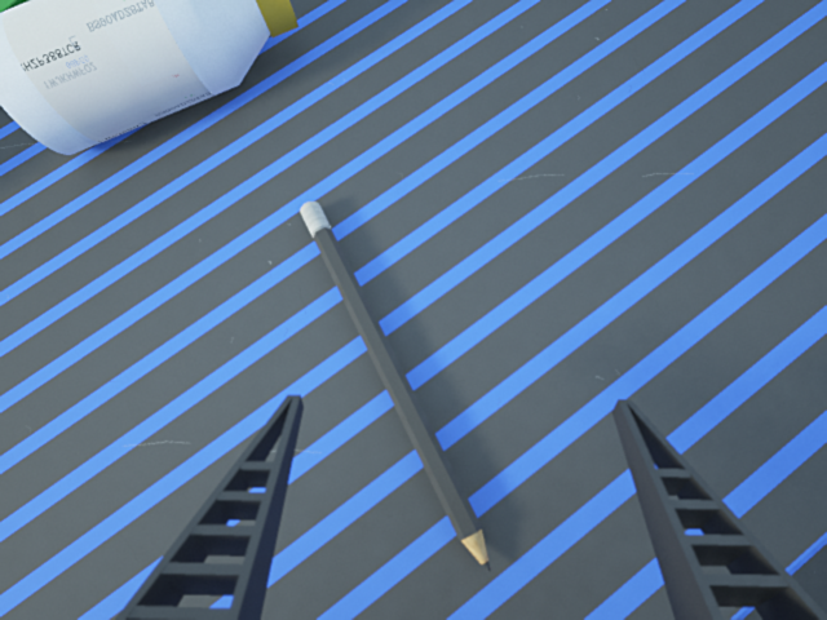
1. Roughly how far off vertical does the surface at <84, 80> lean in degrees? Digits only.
27
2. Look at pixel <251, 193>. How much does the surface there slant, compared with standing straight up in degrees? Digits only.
90
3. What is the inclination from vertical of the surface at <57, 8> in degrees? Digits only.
83
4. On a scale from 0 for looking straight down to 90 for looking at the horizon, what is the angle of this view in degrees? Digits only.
21
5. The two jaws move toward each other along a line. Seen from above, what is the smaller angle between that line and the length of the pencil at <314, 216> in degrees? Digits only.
62
